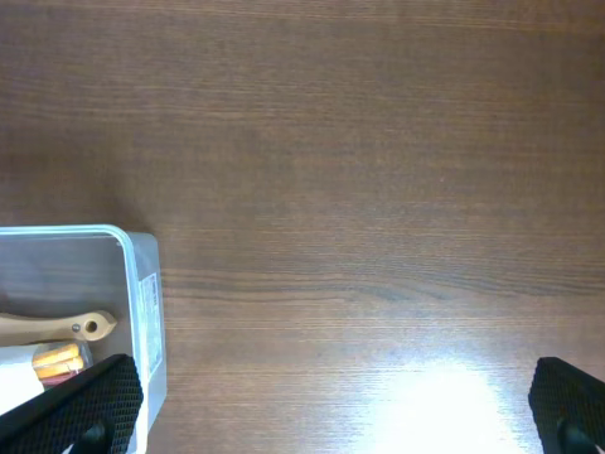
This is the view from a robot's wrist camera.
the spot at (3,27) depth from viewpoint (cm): 38.7
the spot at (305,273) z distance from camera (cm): 40.5
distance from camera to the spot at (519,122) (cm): 40.7
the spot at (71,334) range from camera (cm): 38.4
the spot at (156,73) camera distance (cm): 39.3
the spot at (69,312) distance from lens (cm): 39.8
